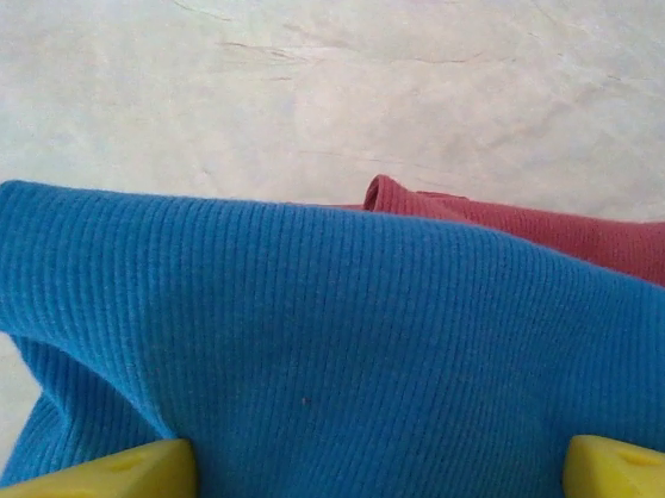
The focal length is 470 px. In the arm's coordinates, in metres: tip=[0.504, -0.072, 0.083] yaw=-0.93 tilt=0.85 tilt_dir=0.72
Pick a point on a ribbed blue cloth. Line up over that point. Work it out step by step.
Ribbed blue cloth: pixel (380, 381)
Spot straight below the gripper: (380, 464)
Gap right in the image ≈ 0.001 m
Gap up in the image ≈ 0.014 m
Image right, in the arm's axes = (cos(yaw), sin(yaw)) = (cos(-0.93), sin(-0.93)) = (0.598, -0.802)
Image up, in the arm's axes = (-sin(yaw), cos(yaw)) = (0.802, 0.598)
Move = gap right · image right + gap up · image up = 0.001 · (0.598, -0.802) + 0.014 · (0.802, 0.598) = (0.012, 0.008) m
New position = tip + move = (0.504, -0.072) + (0.012, 0.008) = (0.516, -0.064) m
Length of the move = √(0.012² + 0.008²) = 0.014 m
Lined up to begin with (within 0.02 m)? 0.014 < 0.02, so yes
